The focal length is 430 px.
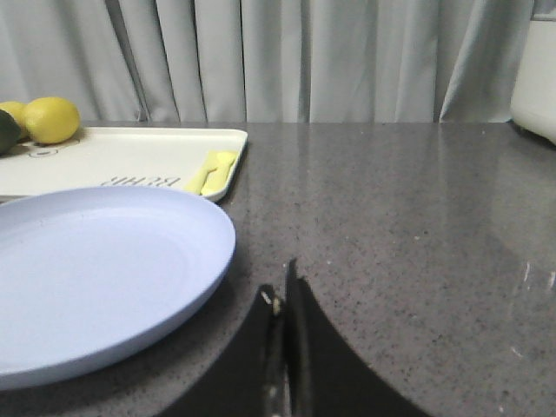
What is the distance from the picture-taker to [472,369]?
0.233 meters

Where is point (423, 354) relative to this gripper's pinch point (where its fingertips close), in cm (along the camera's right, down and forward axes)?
(8.1, 5.6, 12.6)

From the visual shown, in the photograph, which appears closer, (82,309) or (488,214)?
(82,309)

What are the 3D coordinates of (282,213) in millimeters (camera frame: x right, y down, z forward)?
(7, 14, 416)

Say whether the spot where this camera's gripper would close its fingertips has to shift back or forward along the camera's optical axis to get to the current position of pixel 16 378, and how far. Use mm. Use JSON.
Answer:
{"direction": "forward", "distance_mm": 80}

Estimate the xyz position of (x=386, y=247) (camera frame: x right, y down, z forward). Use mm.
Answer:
(91, 40, 353)

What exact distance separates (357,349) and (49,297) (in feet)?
0.680

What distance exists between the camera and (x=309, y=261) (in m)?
0.332

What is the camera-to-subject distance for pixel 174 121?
0.774 m

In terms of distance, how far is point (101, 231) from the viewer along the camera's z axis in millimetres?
368

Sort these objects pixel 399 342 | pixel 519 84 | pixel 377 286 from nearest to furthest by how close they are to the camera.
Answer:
pixel 399 342, pixel 377 286, pixel 519 84

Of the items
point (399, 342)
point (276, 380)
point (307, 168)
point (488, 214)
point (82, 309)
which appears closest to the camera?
point (276, 380)

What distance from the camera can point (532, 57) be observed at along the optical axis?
0.604 metres

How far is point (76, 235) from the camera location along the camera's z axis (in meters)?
0.363

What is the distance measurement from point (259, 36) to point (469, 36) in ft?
1.068

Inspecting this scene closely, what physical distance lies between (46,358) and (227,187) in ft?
0.795

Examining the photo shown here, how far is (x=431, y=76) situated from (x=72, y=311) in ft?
2.092

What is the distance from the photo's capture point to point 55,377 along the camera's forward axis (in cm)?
20.4

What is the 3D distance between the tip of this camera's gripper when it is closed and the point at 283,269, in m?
0.209

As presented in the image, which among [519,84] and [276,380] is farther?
[519,84]

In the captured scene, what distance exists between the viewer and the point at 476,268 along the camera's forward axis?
322mm

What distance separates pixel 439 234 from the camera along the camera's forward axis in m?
0.373

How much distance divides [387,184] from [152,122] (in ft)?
1.539

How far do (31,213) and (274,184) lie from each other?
23.9 cm

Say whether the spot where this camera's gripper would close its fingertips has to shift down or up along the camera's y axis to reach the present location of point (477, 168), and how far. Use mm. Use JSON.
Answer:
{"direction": "up", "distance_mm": 68}

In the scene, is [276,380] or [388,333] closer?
[276,380]

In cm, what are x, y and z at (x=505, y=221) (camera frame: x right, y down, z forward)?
(21.1, 2.1, 39.5)
